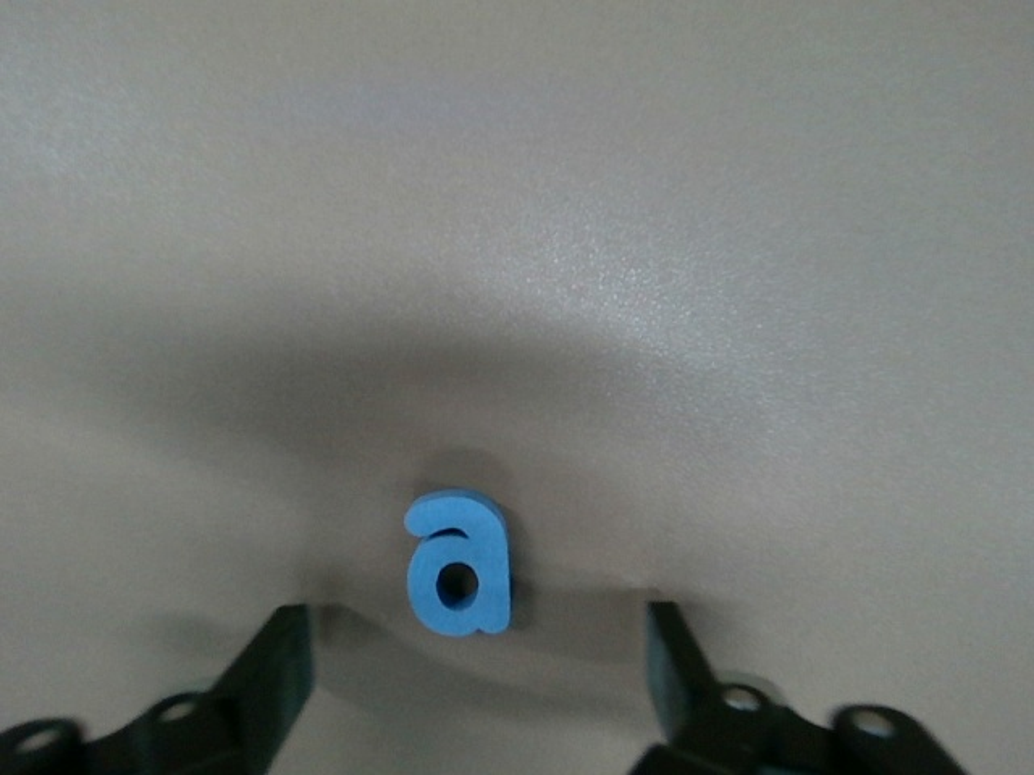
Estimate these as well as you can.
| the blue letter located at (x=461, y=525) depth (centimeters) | 13.7 |
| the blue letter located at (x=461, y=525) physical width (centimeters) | 2.1 |
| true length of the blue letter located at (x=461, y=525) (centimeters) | 3.2 |
